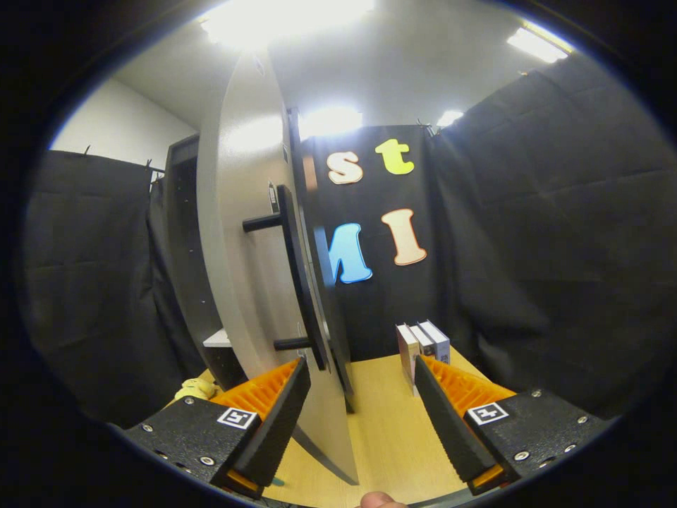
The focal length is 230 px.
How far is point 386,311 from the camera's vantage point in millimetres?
1061

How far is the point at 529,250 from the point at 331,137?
45.27 inches

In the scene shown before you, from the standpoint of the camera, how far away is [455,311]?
40.28 inches

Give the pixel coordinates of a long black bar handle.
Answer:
(296, 282)

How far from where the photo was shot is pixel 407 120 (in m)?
1.12

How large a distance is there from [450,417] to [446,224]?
1.11 metres

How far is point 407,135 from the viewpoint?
3.490 feet

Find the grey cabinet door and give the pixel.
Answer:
[245, 247]

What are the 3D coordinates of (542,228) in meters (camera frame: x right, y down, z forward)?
(0.708, -0.107, 0.548)

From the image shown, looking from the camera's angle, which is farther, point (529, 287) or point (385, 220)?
point (385, 220)

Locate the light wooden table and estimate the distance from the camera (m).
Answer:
(386, 423), 0.412 m

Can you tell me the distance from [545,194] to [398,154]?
30.61 inches

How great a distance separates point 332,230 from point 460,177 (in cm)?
70.9

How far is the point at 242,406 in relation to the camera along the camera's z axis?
7.8 cm

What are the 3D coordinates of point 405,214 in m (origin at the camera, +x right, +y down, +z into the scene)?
(0.322, -0.221, 1.062)

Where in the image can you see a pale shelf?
[218, 339]

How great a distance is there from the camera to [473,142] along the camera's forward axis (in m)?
0.80

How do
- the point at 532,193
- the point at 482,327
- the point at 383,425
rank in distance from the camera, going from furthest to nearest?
the point at 482,327 → the point at 532,193 → the point at 383,425

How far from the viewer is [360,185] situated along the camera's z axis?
3.552ft

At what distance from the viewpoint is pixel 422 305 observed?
1.05 meters

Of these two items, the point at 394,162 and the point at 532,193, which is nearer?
the point at 532,193
